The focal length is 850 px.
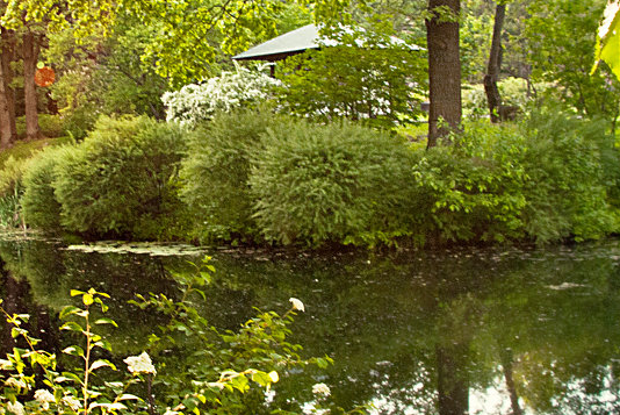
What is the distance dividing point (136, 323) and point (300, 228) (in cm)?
414

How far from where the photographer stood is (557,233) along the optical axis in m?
11.4

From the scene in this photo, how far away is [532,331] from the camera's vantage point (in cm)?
710

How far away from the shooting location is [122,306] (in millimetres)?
7538

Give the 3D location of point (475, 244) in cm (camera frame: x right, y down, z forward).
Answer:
(207, 47, 1125)

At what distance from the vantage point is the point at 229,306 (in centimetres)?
758

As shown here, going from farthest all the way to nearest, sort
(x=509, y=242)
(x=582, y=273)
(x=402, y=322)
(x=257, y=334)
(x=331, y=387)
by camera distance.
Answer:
(x=509, y=242) → (x=582, y=273) → (x=402, y=322) → (x=331, y=387) → (x=257, y=334)

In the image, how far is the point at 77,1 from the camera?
10815 millimetres

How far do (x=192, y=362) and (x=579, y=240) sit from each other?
865cm

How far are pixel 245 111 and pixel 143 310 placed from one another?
595 centimetres

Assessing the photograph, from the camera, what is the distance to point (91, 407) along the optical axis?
2.77m

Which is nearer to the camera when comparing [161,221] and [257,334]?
[257,334]

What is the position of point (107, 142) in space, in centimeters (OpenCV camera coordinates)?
(-297, -95, 1212)

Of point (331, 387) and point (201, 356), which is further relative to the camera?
point (331, 387)

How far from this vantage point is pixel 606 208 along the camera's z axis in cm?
1202

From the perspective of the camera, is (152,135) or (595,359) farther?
(152,135)

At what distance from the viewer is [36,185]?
43.1 feet

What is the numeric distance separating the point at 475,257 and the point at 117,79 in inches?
561

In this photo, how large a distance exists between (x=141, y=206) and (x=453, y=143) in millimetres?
4611

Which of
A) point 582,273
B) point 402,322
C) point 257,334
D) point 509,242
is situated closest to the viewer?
point 257,334

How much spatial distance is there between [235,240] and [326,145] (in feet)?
6.58

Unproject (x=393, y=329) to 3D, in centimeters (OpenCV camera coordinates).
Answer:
(65, 98, 703)

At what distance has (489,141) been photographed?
11244 mm
